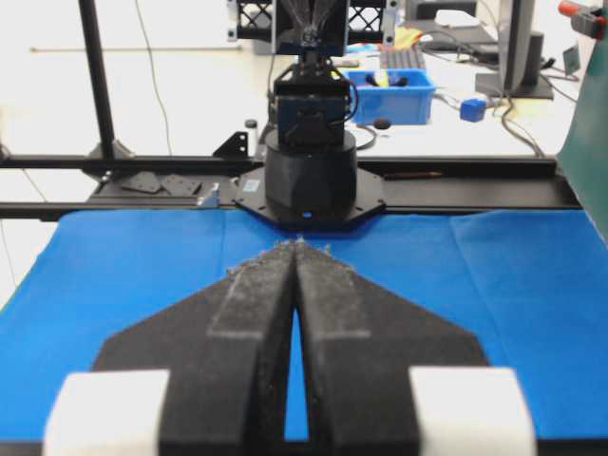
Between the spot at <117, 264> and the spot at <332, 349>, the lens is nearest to the spot at <332, 349>.
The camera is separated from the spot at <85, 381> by 7.8 centimetres.
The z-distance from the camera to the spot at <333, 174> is 62.6 centimetres.
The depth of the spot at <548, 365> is 44.5 centimetres.
